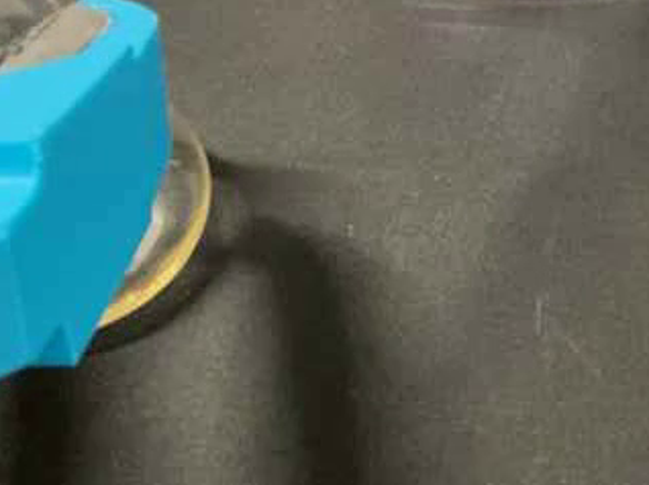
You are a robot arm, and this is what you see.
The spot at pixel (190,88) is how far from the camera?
289 mm
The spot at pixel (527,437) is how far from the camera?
188 mm
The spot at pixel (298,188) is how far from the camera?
250 mm
